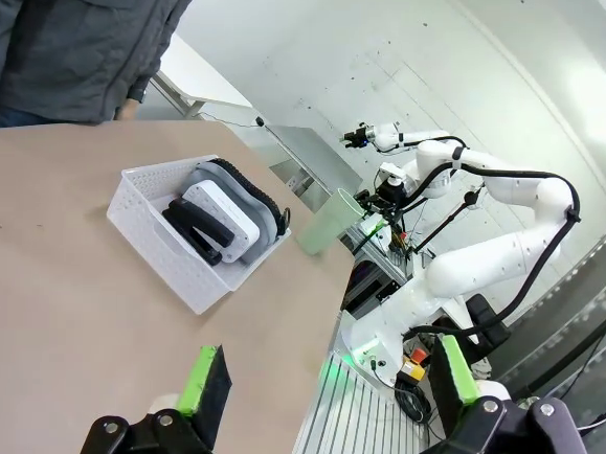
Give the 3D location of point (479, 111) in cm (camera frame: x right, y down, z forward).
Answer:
(161.5, -108.0, 311.0)

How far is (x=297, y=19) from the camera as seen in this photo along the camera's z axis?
3227 millimetres

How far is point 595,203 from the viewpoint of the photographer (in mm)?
2943

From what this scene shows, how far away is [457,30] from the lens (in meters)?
2.976

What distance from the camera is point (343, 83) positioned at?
132.48 inches

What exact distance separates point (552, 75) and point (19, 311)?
3.716 metres

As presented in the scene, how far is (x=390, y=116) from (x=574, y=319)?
96.62 inches

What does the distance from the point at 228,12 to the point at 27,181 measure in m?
2.857

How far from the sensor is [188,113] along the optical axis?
4.585 ft

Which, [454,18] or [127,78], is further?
[454,18]

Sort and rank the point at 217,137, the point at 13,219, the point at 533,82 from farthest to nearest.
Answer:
the point at 533,82 > the point at 217,137 > the point at 13,219

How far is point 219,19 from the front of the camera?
8.851 ft

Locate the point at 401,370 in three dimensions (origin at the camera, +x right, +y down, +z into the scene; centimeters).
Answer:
(27.5, 40.0, 97.7)

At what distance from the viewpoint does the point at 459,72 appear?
10.078 feet

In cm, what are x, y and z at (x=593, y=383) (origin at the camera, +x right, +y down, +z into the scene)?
(187.3, 97.7, 176.3)

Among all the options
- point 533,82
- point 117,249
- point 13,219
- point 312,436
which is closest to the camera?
point 13,219

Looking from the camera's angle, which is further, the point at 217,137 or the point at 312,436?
the point at 217,137

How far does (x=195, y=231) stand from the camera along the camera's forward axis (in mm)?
557

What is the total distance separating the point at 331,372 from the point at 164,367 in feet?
1.651

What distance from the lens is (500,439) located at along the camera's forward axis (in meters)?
0.081

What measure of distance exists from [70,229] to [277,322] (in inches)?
13.82

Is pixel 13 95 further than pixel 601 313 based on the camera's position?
No

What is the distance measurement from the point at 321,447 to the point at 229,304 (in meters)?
0.318
